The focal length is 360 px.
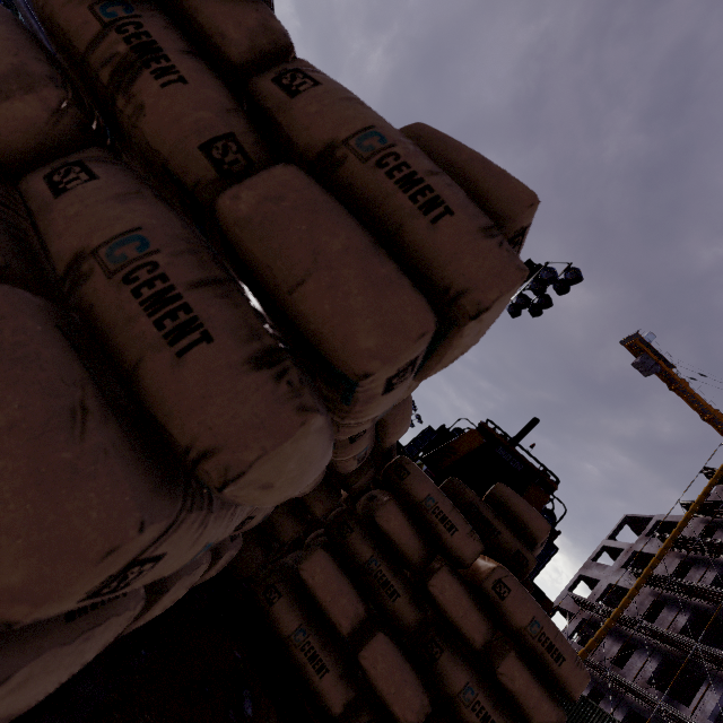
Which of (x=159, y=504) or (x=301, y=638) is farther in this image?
(x=301, y=638)

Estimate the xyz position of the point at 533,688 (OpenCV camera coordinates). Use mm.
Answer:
(737, 1399, 1547)

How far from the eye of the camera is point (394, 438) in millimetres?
1465

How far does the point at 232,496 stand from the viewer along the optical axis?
1.41 ft

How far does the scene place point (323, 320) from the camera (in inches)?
18.3

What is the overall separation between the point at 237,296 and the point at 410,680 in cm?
178

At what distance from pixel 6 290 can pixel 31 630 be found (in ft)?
1.26

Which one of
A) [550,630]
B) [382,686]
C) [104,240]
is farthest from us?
[550,630]

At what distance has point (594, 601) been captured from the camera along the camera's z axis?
1247 inches

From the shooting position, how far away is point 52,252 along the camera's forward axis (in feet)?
1.62

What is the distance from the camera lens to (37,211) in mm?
522

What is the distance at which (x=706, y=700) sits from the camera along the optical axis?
20.0 meters

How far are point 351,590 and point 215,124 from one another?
1.74 metres

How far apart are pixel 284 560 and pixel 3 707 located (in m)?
1.57

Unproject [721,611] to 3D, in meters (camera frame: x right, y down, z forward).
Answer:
(23.27, 16.18, 23.38)

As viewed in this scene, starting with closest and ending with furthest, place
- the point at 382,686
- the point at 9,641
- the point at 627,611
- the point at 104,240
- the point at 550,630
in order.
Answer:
the point at 9,641
the point at 104,240
the point at 382,686
the point at 550,630
the point at 627,611

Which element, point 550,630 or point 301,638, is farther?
point 550,630

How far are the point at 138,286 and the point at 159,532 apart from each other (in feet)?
0.95

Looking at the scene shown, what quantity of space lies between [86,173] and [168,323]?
321 mm

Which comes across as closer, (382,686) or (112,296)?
(112,296)

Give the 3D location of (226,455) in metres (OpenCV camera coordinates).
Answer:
(-0.15, 0.10, 0.39)

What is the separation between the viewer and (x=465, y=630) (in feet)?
5.27

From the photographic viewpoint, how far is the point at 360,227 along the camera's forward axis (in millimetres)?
524
